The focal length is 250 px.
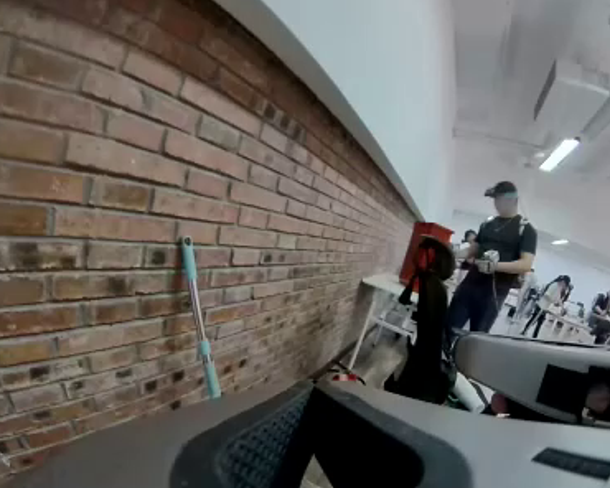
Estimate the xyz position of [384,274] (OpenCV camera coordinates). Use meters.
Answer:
(0.731, 0.275, 2.198)

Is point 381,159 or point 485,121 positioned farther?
point 485,121

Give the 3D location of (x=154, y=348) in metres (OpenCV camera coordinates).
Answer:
(-0.368, 0.250, 0.521)

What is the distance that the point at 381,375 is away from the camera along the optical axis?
1764mm

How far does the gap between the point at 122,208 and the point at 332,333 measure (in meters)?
1.400

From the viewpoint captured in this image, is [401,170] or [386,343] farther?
[386,343]

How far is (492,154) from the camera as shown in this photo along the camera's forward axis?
325.2 centimetres

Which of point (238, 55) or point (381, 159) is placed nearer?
point (238, 55)

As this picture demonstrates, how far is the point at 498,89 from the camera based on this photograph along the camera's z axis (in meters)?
2.417

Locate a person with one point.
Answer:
(498,274)

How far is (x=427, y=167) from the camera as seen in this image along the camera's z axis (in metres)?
1.966

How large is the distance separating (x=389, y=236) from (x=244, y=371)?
5.267 feet

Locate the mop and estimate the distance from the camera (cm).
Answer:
[198, 320], 54.2 cm

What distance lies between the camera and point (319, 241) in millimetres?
1054

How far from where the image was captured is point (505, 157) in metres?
3.157

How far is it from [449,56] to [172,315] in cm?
277.2

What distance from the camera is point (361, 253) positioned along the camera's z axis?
5.090ft

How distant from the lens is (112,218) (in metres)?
0.392

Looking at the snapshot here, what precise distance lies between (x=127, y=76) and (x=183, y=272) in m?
0.421
